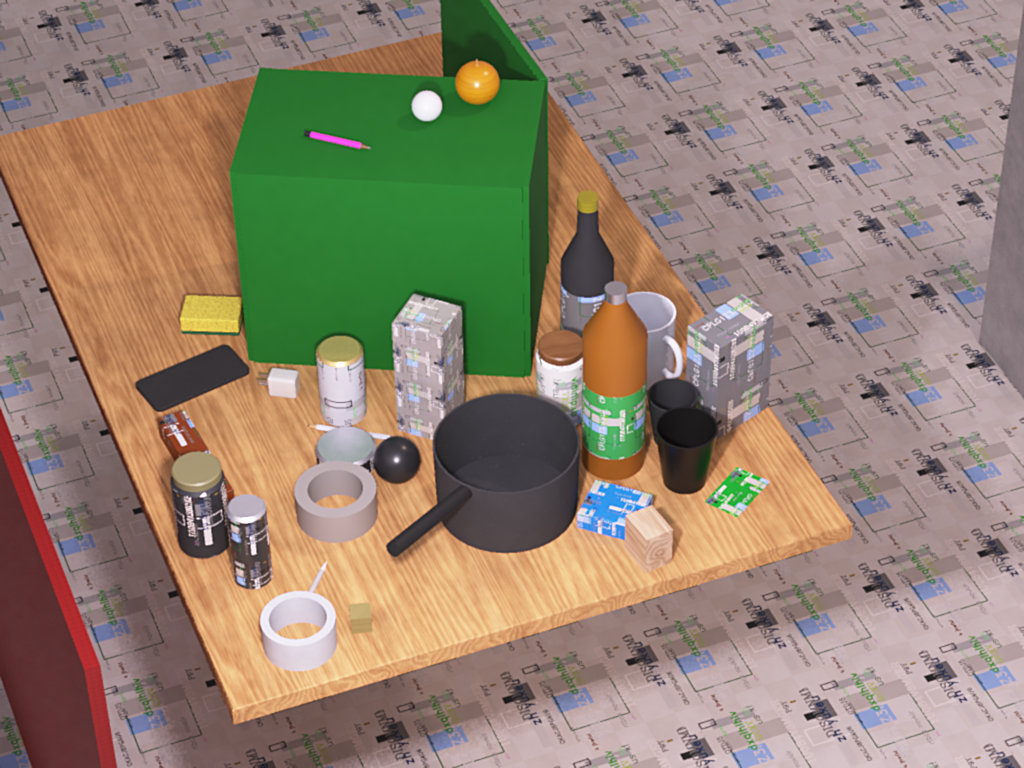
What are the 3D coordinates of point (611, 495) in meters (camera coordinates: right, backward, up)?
(0.136, -3.750, -0.153)

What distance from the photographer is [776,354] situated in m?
5.411

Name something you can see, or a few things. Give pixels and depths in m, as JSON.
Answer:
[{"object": "pencil", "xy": [334, 140], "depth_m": 3.825}, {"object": "phone", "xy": [192, 378], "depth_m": 3.974}]

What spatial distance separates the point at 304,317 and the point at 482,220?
326mm

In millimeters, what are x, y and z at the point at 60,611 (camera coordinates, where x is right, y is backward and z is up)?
(-567, -3440, -286)

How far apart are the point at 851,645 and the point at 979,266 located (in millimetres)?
1109

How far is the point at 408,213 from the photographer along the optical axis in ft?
12.455

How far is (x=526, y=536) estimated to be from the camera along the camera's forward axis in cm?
369.3

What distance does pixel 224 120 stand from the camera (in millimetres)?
4459

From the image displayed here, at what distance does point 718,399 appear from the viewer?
3.822 m

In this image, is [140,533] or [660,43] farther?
[660,43]

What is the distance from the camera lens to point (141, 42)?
624.7cm

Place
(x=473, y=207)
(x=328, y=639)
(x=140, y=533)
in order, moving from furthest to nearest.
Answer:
1. (x=140, y=533)
2. (x=473, y=207)
3. (x=328, y=639)

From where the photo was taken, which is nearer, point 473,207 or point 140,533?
point 473,207

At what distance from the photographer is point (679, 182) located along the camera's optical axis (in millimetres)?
5830

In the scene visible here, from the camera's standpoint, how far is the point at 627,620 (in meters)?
4.878

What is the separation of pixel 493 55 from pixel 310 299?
489 mm

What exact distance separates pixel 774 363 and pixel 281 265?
1.733m
